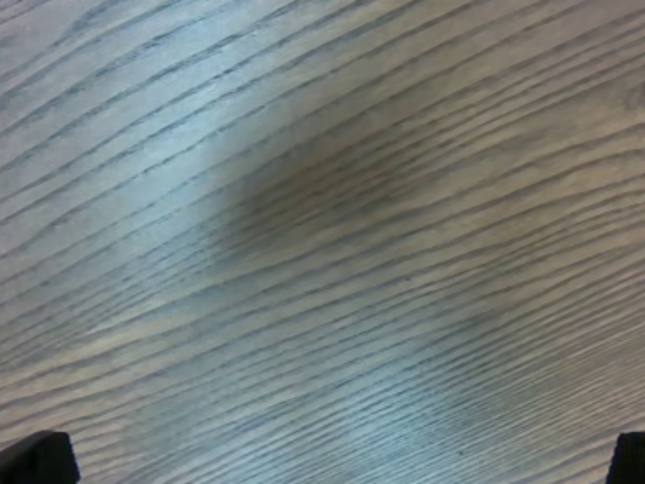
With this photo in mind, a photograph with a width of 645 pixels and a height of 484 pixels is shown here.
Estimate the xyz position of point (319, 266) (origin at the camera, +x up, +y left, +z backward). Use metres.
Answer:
(-0.011, 0.001, -0.252)

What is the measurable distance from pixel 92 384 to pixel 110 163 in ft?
0.335

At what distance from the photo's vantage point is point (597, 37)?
0.236 m

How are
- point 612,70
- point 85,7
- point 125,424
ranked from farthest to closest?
point 125,424, point 612,70, point 85,7

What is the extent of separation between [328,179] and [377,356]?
0.287ft

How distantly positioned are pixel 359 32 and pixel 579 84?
98 millimetres

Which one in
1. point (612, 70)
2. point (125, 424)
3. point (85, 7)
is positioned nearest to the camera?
point (85, 7)

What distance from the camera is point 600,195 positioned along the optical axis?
253mm

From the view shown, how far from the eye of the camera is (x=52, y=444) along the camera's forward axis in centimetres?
8.9

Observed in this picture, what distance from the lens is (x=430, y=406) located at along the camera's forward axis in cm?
27.5

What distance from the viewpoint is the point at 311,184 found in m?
0.242

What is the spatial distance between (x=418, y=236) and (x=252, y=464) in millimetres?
138

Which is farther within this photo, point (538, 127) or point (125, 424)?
point (125, 424)

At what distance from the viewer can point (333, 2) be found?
0.224 meters

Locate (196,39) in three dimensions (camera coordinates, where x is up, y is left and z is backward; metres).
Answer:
(0.080, 0.049, -0.224)

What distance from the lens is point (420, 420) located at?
0.276 meters

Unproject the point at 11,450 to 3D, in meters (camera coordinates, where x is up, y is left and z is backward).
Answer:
(-0.031, 0.046, -0.082)

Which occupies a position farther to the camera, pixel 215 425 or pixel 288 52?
pixel 215 425

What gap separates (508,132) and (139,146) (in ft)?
0.512

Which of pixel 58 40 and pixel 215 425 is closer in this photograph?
pixel 58 40

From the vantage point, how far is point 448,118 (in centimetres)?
23.9

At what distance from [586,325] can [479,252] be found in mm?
69

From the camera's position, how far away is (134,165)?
0.235 metres
